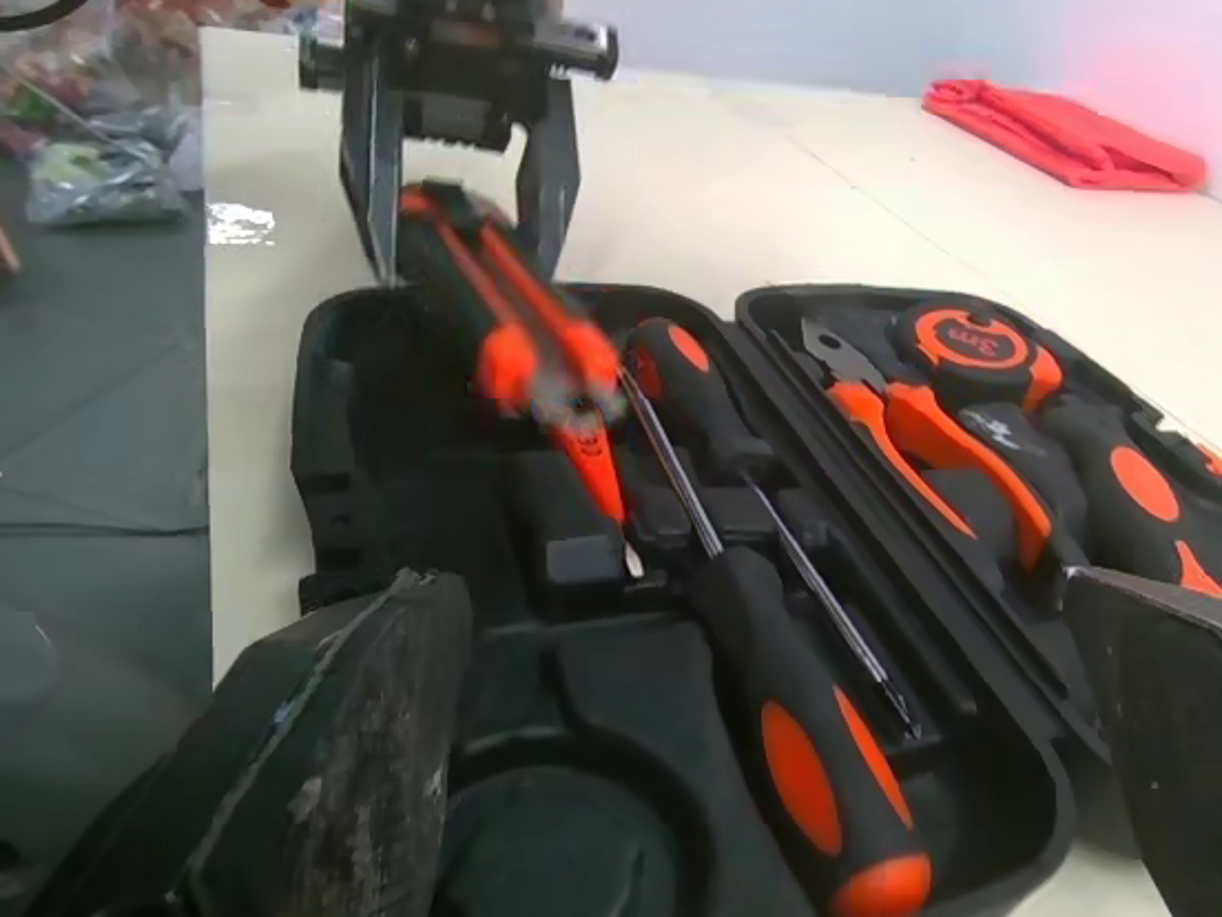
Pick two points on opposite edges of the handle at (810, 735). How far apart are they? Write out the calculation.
True span ≈ 2.3 cm
Edges: (761, 759), (857, 714)
Span in the image = √((857 - 761)² + (759 - 714)²) = 106 px
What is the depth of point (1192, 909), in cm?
7.5
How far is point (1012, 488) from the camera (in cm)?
27.6
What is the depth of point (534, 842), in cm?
16.2
